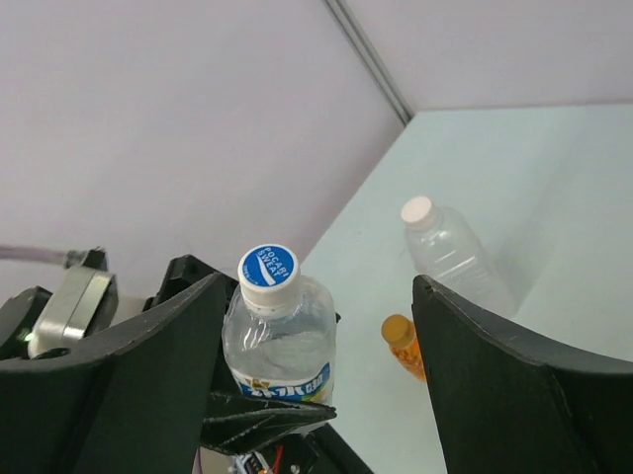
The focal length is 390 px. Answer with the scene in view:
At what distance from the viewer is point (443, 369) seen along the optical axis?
112 millimetres

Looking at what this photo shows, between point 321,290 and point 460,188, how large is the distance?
0.598m

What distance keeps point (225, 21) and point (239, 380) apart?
2.436 feet

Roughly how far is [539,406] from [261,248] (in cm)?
15.1

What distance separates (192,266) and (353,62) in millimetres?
810

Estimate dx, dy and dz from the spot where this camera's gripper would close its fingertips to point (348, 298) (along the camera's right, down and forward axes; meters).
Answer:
(0.055, 0.098, 0.604)

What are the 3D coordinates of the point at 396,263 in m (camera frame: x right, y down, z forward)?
(0.142, 0.045, 0.732)

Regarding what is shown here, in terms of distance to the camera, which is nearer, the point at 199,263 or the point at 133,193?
the point at 199,263

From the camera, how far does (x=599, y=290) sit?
0.484m

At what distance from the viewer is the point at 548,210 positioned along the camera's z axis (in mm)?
597

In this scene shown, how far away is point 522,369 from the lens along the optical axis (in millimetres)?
69

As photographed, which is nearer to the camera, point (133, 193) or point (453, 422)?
point (453, 422)

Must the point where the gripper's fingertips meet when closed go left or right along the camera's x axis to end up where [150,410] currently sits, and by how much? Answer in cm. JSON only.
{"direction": "left", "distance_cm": 3.7}

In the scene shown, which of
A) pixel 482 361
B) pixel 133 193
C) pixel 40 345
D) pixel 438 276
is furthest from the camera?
pixel 133 193

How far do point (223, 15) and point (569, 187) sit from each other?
69.6 centimetres

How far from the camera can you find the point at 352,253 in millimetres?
827

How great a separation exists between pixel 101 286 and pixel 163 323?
0.488ft

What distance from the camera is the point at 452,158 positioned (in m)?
0.811

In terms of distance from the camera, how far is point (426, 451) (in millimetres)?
498

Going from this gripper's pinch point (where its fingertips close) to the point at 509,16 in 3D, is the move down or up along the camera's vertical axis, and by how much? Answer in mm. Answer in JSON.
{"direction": "up", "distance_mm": 388}

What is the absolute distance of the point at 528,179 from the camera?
0.656m

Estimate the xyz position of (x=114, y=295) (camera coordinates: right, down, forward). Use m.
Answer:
(-0.127, 0.035, 0.237)

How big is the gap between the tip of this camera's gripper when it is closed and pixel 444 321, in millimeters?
53

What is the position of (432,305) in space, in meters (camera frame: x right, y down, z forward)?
(0.036, 0.021, 0.123)

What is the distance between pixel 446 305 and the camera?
11.0 centimetres

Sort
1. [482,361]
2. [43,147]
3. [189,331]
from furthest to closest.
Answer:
1. [43,147]
2. [189,331]
3. [482,361]

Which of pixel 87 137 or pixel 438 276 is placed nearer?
pixel 438 276
